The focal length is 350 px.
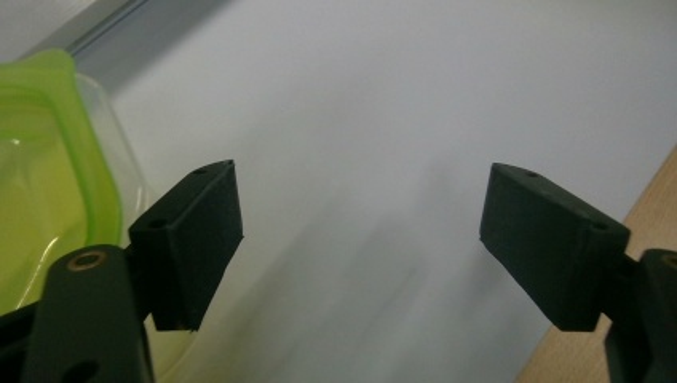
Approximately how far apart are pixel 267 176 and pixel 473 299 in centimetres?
9.2

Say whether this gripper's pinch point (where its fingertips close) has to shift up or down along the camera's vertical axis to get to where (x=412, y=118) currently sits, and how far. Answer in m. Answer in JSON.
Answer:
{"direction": "up", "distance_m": 0.034}

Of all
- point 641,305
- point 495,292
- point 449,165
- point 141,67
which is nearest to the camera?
point 641,305

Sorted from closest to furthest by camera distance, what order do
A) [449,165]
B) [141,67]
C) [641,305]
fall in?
[641,305] < [449,165] < [141,67]

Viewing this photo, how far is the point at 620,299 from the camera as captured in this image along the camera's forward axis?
2.74 inches

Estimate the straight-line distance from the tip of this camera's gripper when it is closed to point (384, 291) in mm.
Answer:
36

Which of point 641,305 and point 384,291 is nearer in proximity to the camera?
point 641,305

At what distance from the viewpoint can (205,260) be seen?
0.083 meters

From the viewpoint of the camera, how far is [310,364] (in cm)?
11.7

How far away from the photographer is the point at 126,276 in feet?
0.212

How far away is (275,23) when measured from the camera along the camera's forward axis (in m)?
0.180

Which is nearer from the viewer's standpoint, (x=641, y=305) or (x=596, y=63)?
(x=641, y=305)

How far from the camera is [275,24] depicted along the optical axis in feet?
0.588

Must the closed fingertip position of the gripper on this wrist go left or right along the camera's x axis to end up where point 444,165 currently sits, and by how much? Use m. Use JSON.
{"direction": "right", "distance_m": 0.033}

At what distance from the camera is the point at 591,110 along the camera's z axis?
143 millimetres

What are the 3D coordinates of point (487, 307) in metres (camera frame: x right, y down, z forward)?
(0.051, 0.040, 0.118)

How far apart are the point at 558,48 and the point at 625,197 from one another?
0.239ft

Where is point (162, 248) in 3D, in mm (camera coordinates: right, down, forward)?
(-36, 12, 71)

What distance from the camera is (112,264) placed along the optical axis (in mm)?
68

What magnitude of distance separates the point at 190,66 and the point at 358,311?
144 mm

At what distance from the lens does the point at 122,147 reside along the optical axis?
0.159 metres

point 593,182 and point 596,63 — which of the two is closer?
point 593,182

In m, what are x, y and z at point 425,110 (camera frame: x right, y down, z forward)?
(0.038, -0.035, 0.151)

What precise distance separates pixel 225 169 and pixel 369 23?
119 mm

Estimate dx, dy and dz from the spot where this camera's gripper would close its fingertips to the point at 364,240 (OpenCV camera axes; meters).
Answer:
(0.000, 0.016, 0.020)

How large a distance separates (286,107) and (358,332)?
0.101m

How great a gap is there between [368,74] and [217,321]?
0.122 meters
